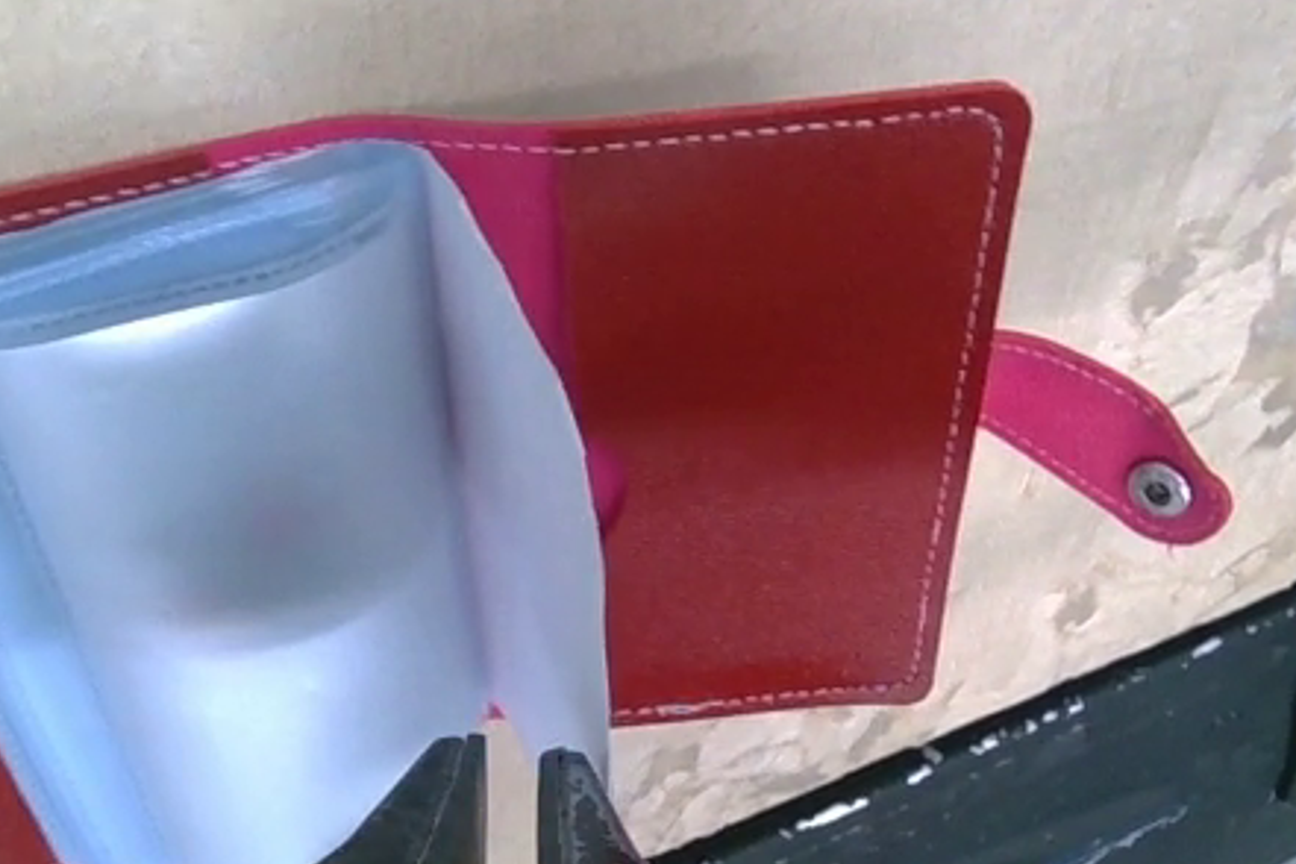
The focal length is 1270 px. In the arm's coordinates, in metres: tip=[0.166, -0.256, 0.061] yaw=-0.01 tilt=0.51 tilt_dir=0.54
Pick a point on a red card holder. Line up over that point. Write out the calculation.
Red card holder: pixel (753, 254)
Where the gripper would land: (416, 621)
Offset right in the image ~ 0.046 m
Offset up in the image ~ 0.046 m
Image right, in the arm's axes = (cos(yaw), sin(yaw)) = (cos(-0.01), sin(-0.01)) = (1.000, -0.010)
Image up, in the arm's axes = (-sin(yaw), cos(yaw)) = (0.010, 1.000)
Move = offset right * image right + offset up * image up = 0.046 * (1.000, -0.010) + 0.046 * (0.010, 1.000) = (0.046, 0.046) m
New position = tip + move = (0.166, -0.256) + (0.046, 0.046) = (0.212, -0.210) m
Distance to move = sqrt(0.046**2 + 0.046**2) = 0.065 m
Lined up to begin with (within 0.02 m)? 0.065 >= 0.02, so no
